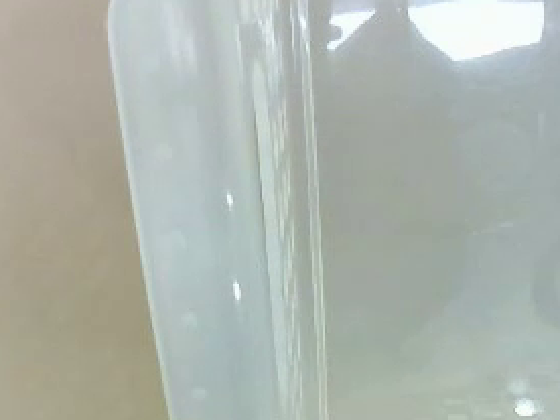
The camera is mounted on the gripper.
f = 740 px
[INFO] camera depth of the spot at [323, 47]: 7 in
[INFO] the spot at [356, 47] distance from lens: 7 in
[INFO] nearest pick (the spot at [490, 116], the basket at [228, 319]): The basket at [228, 319]
